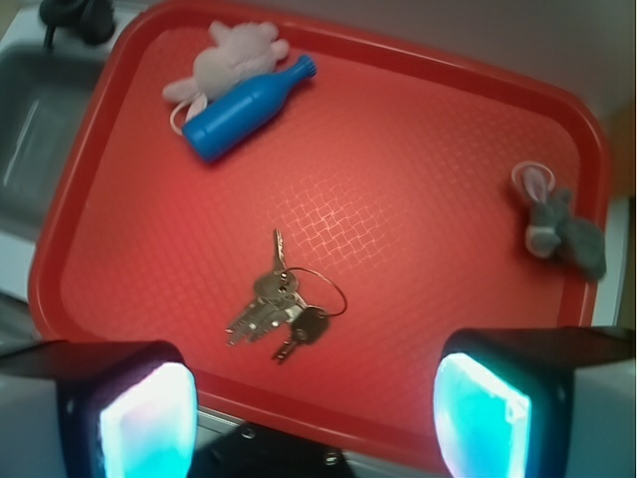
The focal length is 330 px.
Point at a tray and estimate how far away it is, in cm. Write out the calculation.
Location: (379, 171)
Endpoints: (271, 426), (386, 38)
Span in pixels = sqrt((386 - 271)^2 + (426 - 38)^2) = 405 px
Physical span: about 31.7 cm
Distance = focal length * physical span / span in pixels = 330 * 31.7 / 405 = 25.8 cm
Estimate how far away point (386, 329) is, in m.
0.245
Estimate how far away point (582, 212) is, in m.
0.246
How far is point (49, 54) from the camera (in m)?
0.314
